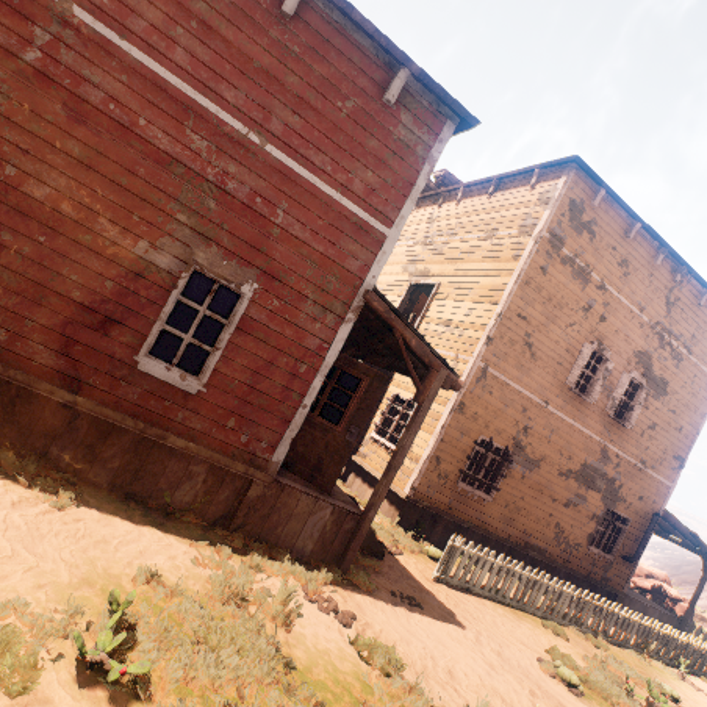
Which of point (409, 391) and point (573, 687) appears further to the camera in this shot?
point (409, 391)

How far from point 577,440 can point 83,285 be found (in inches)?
579

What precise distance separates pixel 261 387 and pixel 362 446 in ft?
31.2

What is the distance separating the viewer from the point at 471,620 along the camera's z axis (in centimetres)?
940

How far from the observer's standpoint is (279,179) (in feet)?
22.0

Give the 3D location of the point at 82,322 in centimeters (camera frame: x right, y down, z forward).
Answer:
(-334, -38, 586)

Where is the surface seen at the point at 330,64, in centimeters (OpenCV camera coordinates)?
(-33, -396, 679)

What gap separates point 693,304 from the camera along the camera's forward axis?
57.2 ft

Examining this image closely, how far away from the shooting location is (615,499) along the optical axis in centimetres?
1717

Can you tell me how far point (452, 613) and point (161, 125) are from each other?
901 centimetres

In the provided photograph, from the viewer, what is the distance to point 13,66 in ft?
17.0

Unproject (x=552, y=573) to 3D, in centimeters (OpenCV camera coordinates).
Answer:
(621, 691, 1655)

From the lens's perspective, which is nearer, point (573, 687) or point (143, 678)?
point (143, 678)

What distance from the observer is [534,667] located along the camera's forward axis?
28.5 ft

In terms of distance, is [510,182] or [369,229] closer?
[369,229]

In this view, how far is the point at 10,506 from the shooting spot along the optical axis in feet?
15.8

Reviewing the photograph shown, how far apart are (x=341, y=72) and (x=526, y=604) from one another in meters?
11.9

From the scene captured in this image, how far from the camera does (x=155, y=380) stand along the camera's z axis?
637 cm

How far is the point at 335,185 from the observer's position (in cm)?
707

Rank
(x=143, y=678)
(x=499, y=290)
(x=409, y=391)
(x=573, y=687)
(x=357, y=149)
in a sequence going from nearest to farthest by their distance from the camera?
(x=143, y=678) < (x=357, y=149) < (x=573, y=687) < (x=499, y=290) < (x=409, y=391)

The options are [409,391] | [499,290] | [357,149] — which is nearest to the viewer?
[357,149]

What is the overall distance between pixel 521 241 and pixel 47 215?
12.2 m

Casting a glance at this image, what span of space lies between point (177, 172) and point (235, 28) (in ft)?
6.47
